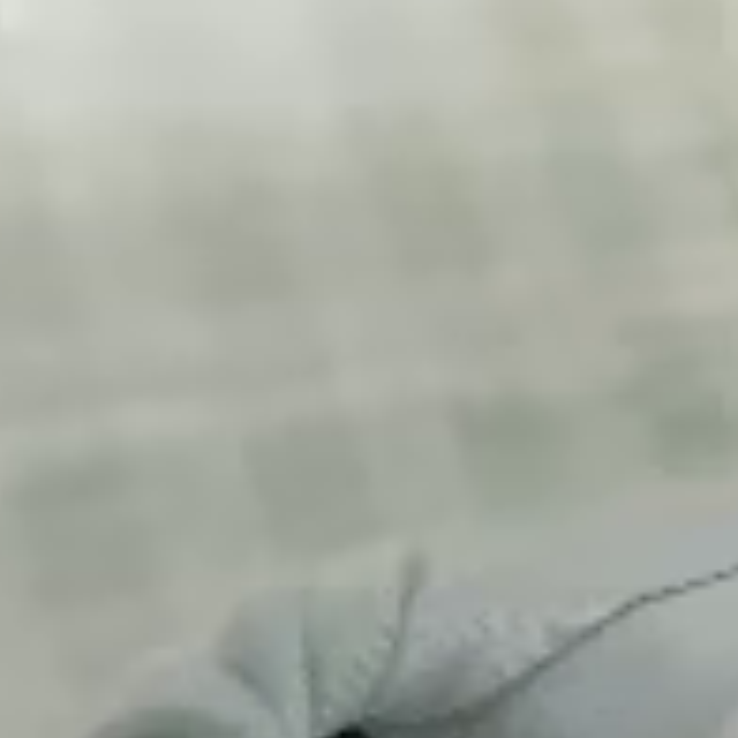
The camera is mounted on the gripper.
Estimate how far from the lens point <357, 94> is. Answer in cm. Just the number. 61.6
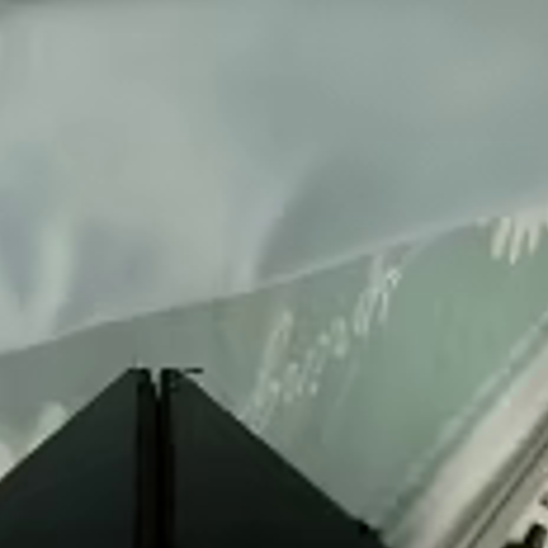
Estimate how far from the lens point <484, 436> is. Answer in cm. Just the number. 55.1
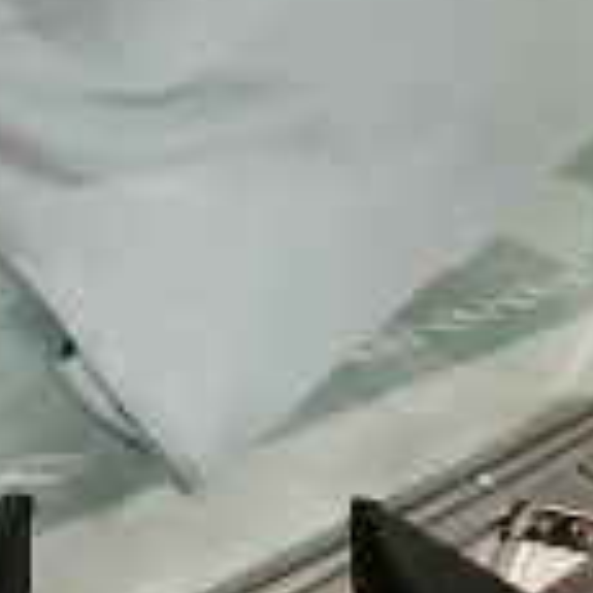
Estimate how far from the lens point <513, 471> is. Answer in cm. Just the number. 42.3
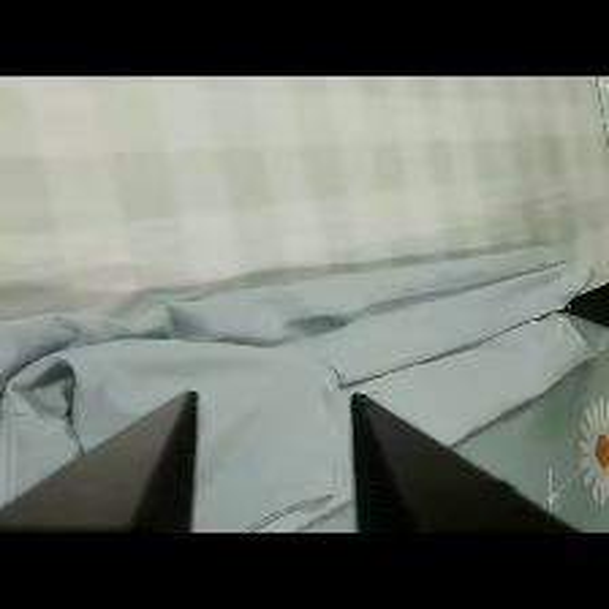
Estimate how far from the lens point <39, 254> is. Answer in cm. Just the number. 33.2
